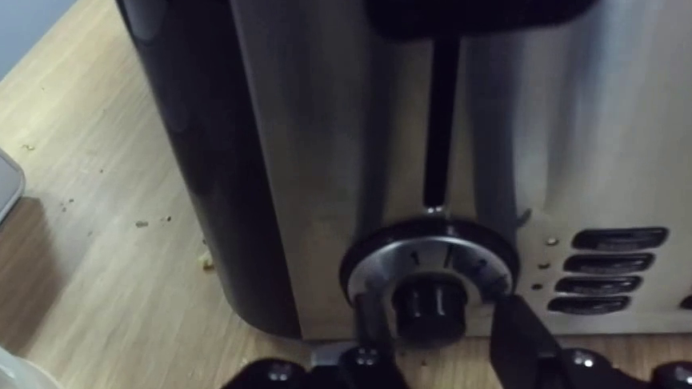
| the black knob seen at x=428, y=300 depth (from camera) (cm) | 16 |
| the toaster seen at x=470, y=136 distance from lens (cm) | 13 |
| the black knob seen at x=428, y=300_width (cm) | 2 |
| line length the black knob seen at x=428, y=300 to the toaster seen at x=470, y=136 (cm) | 5 |
